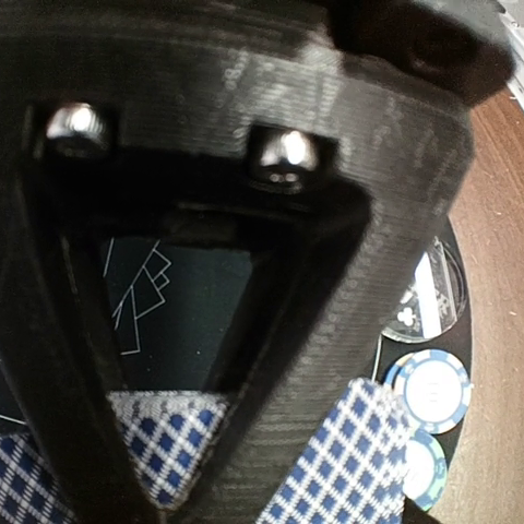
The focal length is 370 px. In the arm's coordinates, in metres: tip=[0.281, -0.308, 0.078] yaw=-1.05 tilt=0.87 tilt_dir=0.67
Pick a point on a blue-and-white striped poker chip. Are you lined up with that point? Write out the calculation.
Blue-and-white striped poker chip: at (431, 382)
Spot straight below the gripper: (229, 463)
Gap right in the picture ≈ 0.084 m
Gap up in the picture ≈ 0.026 m
Picture right, in the arm's axes = (cos(yaw), sin(yaw)) = (cos(-1.05), sin(-1.05)) = (0.498, -0.867)
Picture up, in the arm's axes = (-sin(yaw), cos(yaw)) = (0.867, 0.498)
Move = gap right * picture right + gap up * picture up = 0.084 * (0.498, -0.867) + 0.026 * (0.867, 0.498) = (0.064, -0.060) m
New position = tip + move = (0.281, -0.308) + (0.064, -0.060) = (0.345, -0.368) m
Distance to move = sqrt(0.064^2 + (-0.060)^2) = 0.088 m
Lined up (within 0.02 m)? 0.088 >= 0.02, so no
